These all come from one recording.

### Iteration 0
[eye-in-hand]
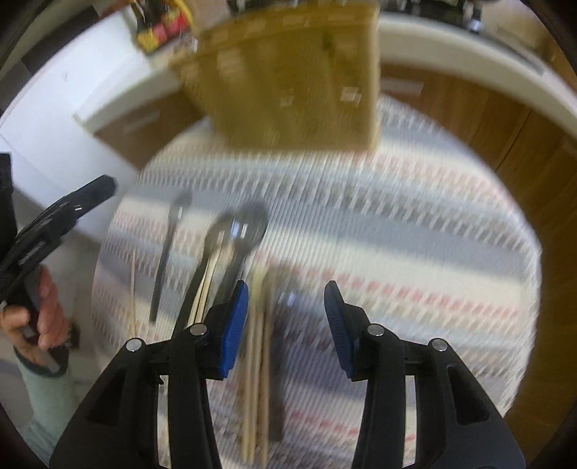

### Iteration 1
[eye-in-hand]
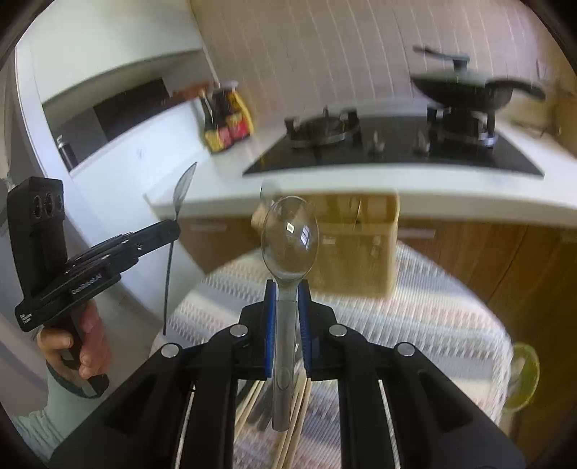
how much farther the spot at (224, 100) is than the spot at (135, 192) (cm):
17.9
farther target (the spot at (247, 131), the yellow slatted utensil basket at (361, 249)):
spot at (247, 131)
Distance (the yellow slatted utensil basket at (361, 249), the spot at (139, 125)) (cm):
73.9
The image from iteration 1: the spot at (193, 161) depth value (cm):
76.6
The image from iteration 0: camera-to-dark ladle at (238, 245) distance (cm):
21.0
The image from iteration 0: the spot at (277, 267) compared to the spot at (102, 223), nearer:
spot at (277, 267)
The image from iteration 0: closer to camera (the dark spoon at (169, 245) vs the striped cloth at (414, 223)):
striped cloth
